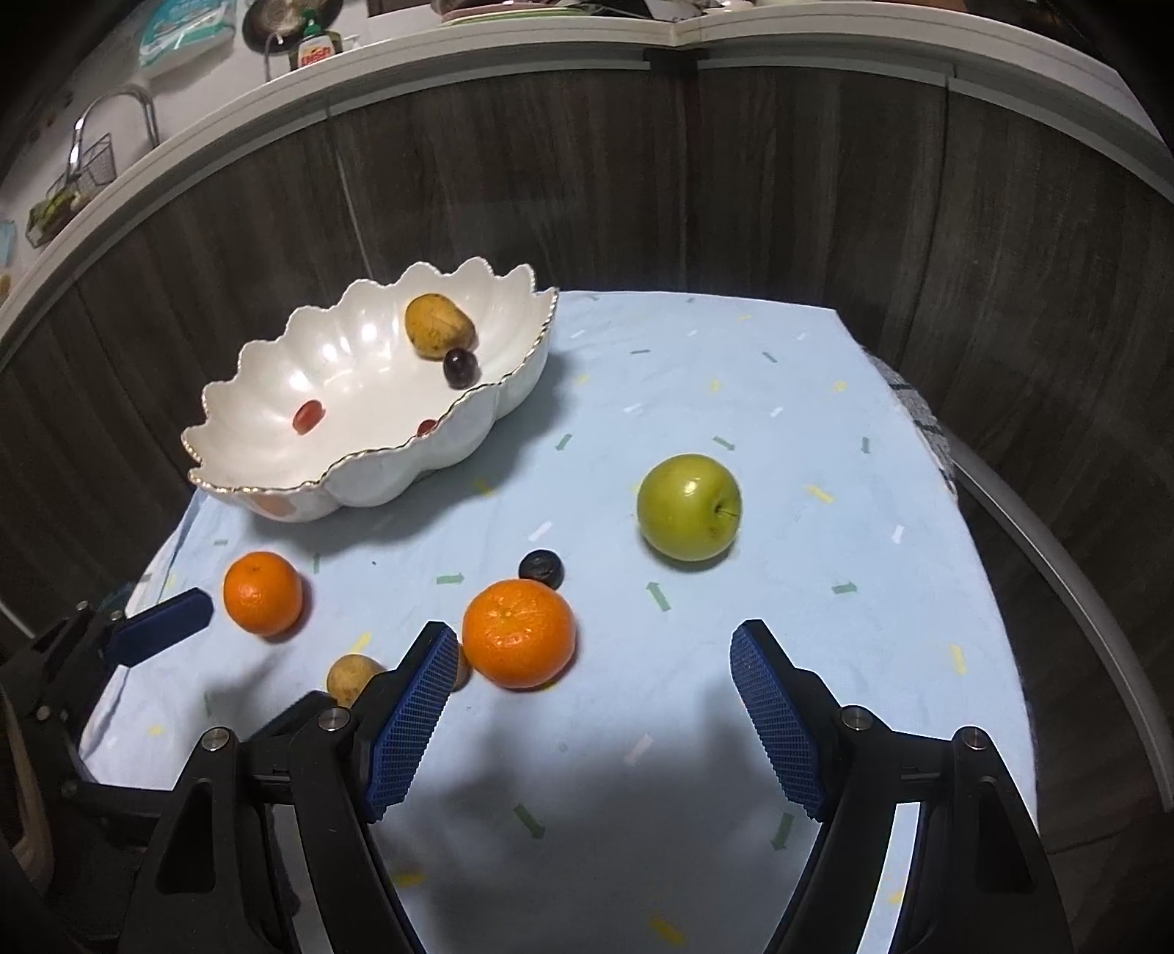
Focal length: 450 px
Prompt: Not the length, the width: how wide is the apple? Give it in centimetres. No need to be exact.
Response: 5 centimetres

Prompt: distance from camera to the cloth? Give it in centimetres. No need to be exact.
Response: 27 centimetres

